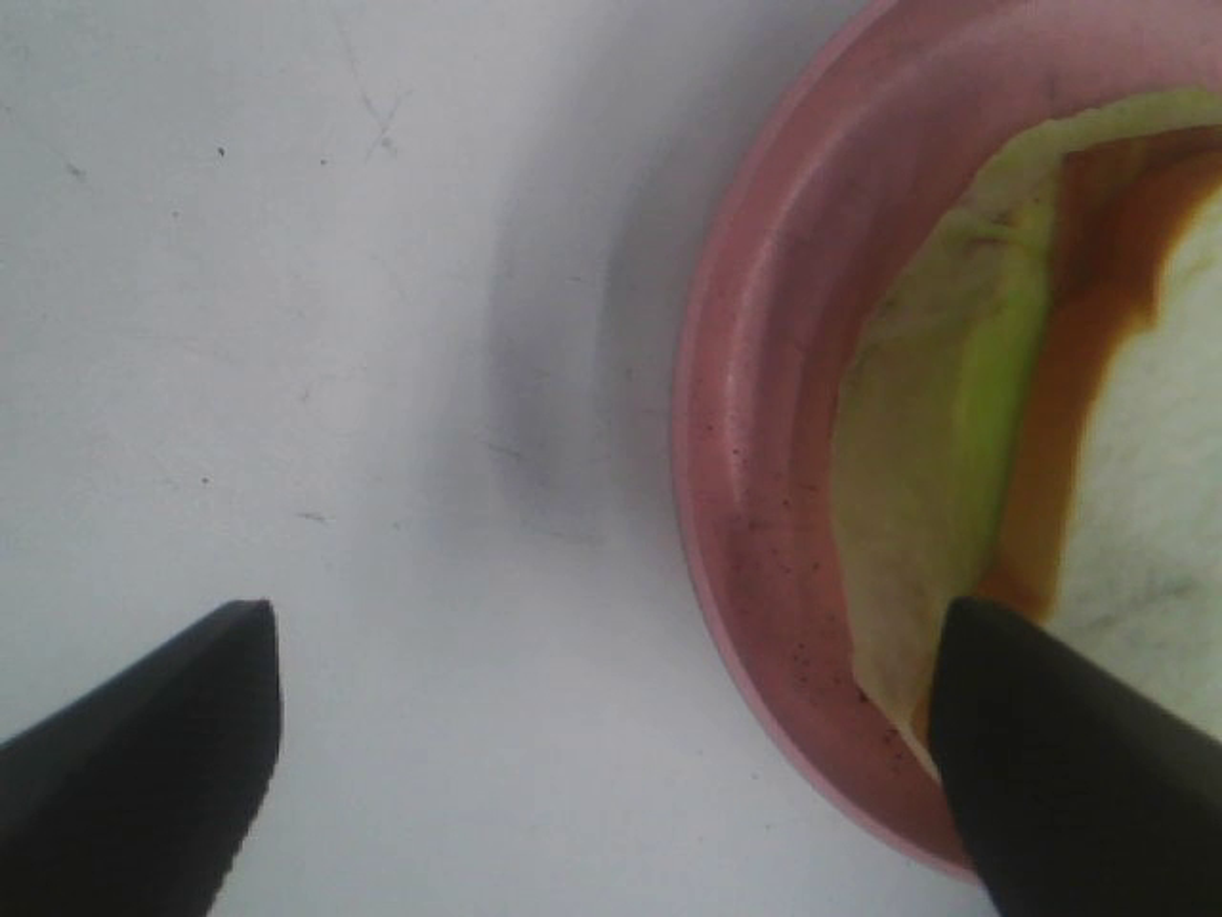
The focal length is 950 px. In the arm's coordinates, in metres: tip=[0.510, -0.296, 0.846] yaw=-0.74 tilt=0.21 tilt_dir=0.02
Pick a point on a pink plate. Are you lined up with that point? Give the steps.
Pink plate: pixel (927, 85)
Where the gripper would land: (536, 468)
Gap right in the picture: about 0.082 m
Gap up in the picture: about 0.083 m
Picture right, in the arm's axes = (cos(yaw), sin(yaw)) = (cos(-0.74), sin(-0.74)) = (0.738, -0.674)
Picture up, in the arm's axes = (-sin(yaw), cos(yaw)) = (0.674, 0.738)
Move = gap right * picture right + gap up * picture up = 0.082 * (0.738, -0.674) + 0.083 * (0.674, 0.738) = (0.116, 0.006) m
Target = tip + move = (0.510, -0.296) + (0.116, 0.006) = (0.626, -0.290) m
Length of the move = sqrt(0.116^2 + 0.006^2) = 0.116 m
Lined up (within 0.02 m)? 0.116 >= 0.02, so no
